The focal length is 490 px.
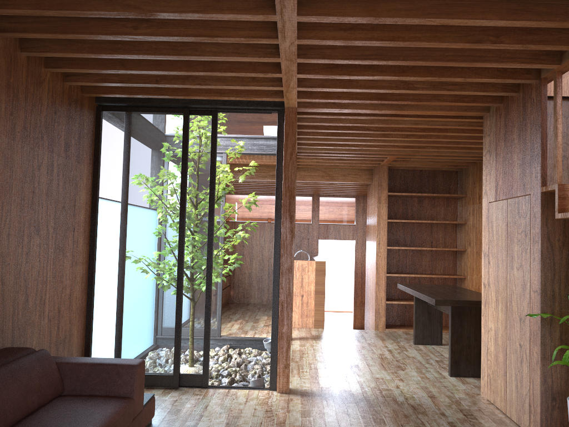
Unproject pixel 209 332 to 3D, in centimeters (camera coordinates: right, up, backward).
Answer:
(-68, -95, -401)

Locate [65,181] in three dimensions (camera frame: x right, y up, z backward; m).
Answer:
(-1.64, 0.25, -3.56)

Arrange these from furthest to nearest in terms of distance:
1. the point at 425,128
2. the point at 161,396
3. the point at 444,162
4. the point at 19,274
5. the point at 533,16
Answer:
the point at 444,162, the point at 425,128, the point at 161,396, the point at 19,274, the point at 533,16

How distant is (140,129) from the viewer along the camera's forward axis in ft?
13.3

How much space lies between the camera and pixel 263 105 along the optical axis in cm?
403

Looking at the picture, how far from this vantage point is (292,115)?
13.2 ft

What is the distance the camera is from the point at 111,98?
4.04 metres

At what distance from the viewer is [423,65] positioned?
10.5ft

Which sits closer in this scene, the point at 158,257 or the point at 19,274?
the point at 19,274

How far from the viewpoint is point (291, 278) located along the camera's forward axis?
3.96 metres

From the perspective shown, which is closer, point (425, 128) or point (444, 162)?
point (425, 128)

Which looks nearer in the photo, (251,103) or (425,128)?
(251,103)

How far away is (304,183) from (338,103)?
3878 millimetres

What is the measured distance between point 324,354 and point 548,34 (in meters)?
3.76

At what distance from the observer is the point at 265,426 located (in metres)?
3.21

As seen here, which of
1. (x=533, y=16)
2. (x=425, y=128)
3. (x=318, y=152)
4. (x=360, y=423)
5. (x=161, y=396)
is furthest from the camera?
(x=318, y=152)

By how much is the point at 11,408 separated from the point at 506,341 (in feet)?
10.3

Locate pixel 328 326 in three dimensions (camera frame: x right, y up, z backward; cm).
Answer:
(70, -214, -961)

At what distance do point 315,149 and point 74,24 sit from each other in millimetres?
3578

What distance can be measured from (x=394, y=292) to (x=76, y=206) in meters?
4.82

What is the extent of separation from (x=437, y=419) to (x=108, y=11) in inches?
127

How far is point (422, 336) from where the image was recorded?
5921 millimetres

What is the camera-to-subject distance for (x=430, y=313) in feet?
19.5
